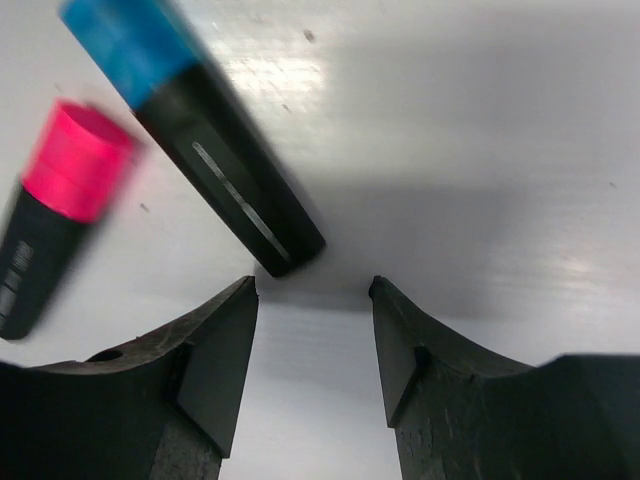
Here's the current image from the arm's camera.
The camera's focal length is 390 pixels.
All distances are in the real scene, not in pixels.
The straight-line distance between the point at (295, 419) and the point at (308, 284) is 2.7 inches.
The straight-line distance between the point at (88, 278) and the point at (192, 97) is 3.6 inches.
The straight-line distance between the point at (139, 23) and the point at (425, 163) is 3.7 inches.
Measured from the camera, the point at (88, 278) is 6.2 inches away.
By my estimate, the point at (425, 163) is 5.1 inches from the camera.
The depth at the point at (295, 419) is 6.9 inches.
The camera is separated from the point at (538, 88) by 4.7 inches.
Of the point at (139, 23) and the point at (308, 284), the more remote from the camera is the point at (308, 284).
